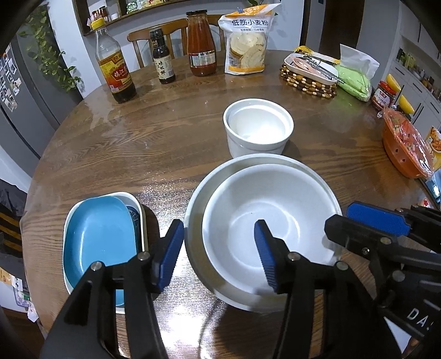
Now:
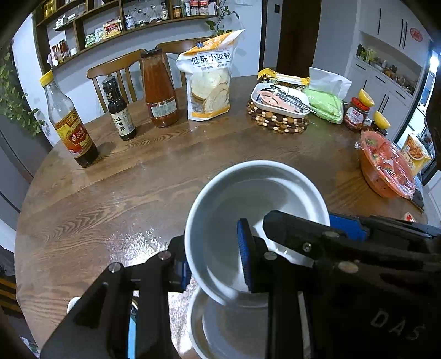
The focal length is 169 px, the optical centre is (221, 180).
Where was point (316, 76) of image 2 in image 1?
[346, 54]
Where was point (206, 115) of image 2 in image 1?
[241, 70]
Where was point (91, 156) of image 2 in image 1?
[129, 94]
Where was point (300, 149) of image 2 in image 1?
[325, 109]
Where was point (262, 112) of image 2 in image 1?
[293, 74]
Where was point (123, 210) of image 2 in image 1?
[152, 131]
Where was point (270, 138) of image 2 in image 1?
[298, 95]
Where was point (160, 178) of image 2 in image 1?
[192, 109]
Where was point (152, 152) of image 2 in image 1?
[188, 92]
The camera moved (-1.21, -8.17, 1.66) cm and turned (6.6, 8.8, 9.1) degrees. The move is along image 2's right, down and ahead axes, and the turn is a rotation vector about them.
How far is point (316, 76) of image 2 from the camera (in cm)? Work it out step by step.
Same point in image 1: (346, 54)
Lens distortion: too large to triangulate
Depth ≈ 33.0 cm
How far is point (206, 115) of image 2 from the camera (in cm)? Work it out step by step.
Same point in image 1: (241, 70)
Lens distortion: too large to triangulate
Depth ≈ 36.5 cm
